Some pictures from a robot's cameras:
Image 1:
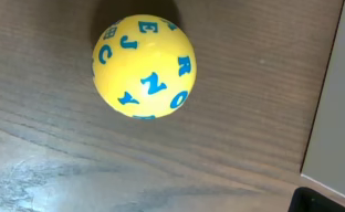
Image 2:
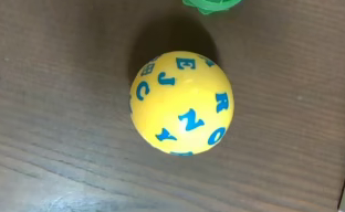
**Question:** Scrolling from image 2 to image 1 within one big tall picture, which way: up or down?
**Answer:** down

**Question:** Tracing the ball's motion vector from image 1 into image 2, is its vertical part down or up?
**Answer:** down

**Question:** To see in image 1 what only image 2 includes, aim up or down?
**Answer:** up

